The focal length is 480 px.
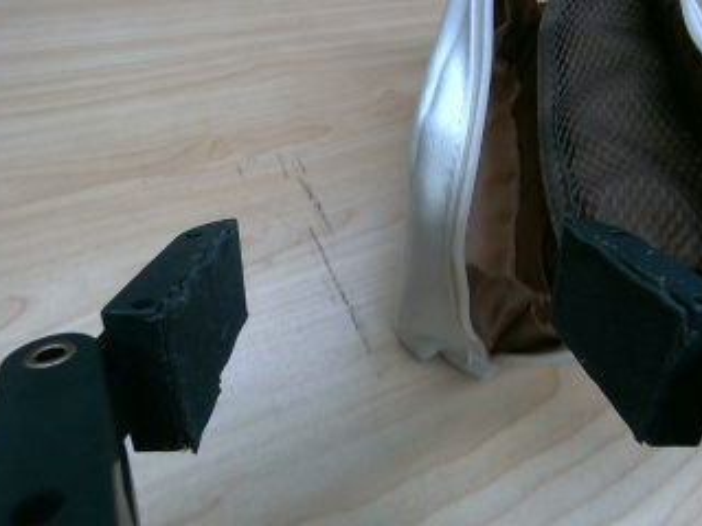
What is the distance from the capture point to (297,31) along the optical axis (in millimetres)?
305

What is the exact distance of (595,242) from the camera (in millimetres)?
90

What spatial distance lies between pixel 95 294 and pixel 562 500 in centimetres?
18.7

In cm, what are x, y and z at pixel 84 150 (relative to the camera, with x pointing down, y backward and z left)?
(-5.3, -22.9, 12.6)

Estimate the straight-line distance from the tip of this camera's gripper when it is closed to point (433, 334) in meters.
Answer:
0.065

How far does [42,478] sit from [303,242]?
0.162m

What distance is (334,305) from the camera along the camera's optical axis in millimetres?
194

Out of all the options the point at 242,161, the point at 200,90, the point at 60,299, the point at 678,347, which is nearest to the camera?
the point at 678,347

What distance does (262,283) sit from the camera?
0.645ft

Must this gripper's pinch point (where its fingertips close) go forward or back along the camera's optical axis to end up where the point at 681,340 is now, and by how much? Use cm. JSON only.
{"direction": "back", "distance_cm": 3.8}

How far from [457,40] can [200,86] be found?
181mm

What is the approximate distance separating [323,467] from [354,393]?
0.091 ft

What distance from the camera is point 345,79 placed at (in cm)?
28.1

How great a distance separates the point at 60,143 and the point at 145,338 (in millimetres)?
201

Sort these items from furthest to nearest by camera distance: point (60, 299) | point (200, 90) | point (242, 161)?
point (200, 90) → point (242, 161) → point (60, 299)

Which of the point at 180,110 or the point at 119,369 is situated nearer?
the point at 119,369

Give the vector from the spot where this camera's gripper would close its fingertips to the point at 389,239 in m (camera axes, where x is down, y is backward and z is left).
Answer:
(-0.006, -0.108, -0.009)

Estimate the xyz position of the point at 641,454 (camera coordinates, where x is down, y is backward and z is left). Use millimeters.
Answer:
(71, -171, -108)

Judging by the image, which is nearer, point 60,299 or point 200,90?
point 60,299

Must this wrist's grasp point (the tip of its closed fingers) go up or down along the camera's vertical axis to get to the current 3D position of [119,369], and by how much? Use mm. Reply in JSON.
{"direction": "down", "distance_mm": 21}

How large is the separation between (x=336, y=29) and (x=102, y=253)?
0.684 feet

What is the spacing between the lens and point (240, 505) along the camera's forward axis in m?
0.152

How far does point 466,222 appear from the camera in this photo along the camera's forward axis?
0.119m

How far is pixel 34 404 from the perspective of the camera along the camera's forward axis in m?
0.062

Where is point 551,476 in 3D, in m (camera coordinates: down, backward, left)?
(0.076, -0.165, -0.071)

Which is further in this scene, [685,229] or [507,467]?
[507,467]

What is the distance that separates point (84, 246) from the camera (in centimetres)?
19.9
